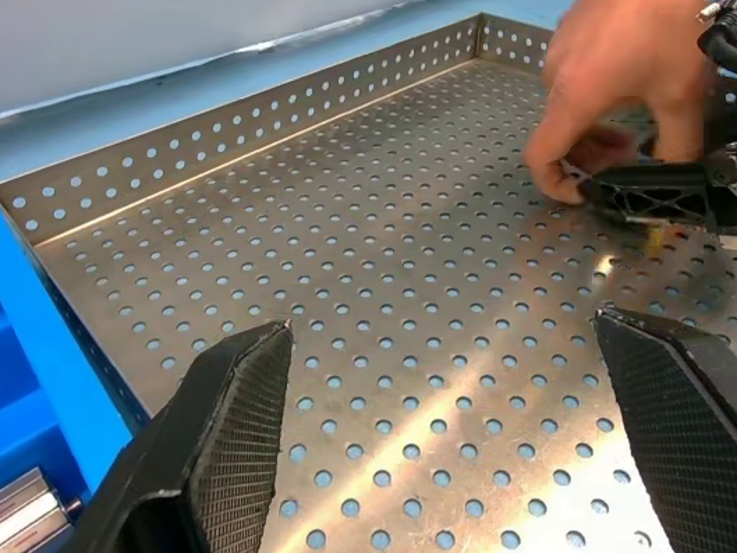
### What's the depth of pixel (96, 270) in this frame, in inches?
12 in.

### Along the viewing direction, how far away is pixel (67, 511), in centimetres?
It's roughly 17 cm from the lens.

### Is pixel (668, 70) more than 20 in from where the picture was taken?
no

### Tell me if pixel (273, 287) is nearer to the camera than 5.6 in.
no

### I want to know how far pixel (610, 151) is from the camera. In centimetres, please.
It's about 30 cm away.

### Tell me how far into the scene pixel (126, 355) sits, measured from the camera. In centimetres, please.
Pixel (126, 355) sits about 26 cm away.

